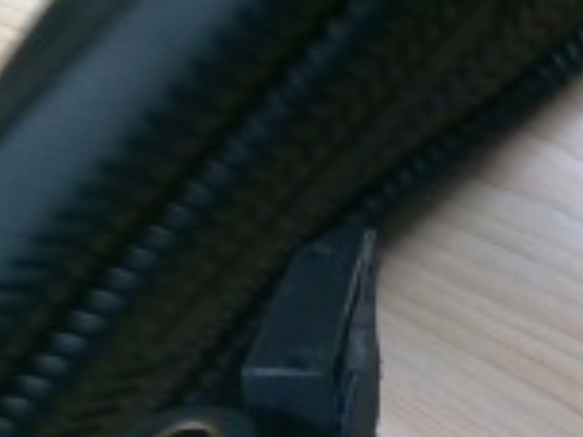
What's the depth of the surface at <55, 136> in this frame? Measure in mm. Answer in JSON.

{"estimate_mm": 140}

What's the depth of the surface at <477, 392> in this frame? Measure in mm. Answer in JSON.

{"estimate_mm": 207}

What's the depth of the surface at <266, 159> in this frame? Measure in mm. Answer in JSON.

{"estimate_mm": 159}

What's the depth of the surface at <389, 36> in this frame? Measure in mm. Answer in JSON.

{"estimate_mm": 158}

